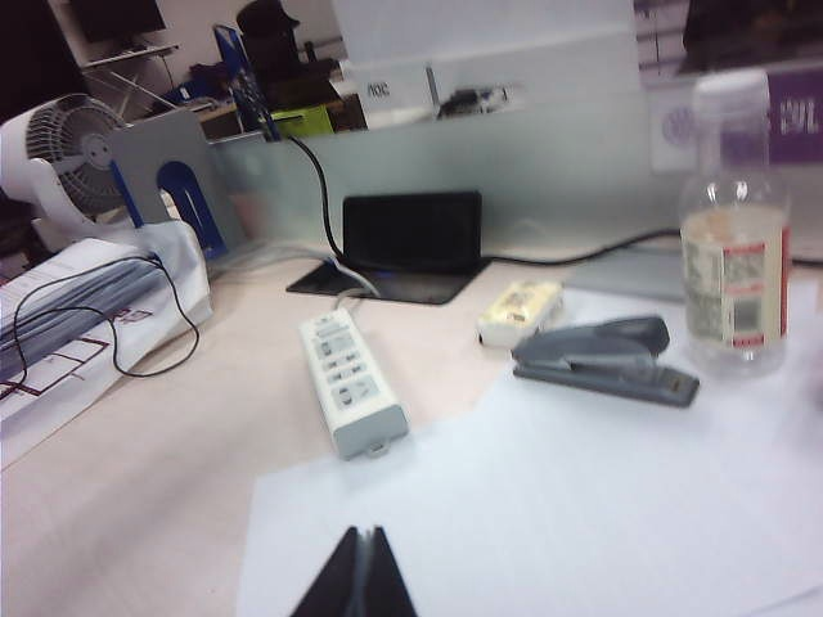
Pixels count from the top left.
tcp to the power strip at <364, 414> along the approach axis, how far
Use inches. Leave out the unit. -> 10.3
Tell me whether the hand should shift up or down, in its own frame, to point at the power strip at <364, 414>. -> down
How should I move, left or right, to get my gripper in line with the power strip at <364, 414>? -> left
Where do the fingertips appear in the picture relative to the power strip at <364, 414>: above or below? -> below
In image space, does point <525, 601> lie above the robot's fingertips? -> no
